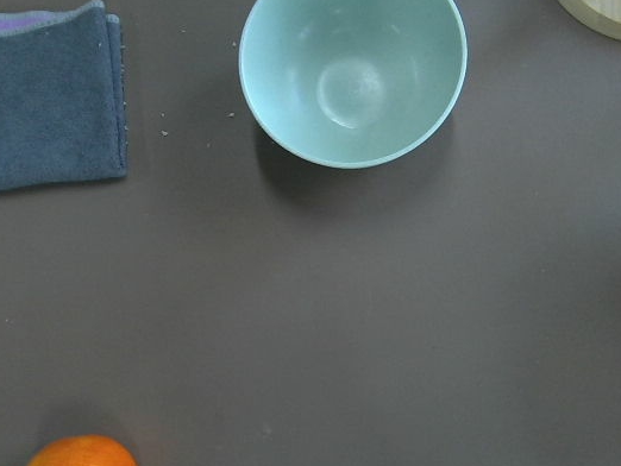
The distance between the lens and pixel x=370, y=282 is 371 mm.
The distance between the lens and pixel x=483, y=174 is 369 mm.
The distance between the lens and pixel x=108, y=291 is 393 mm.
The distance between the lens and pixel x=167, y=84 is 404 mm.
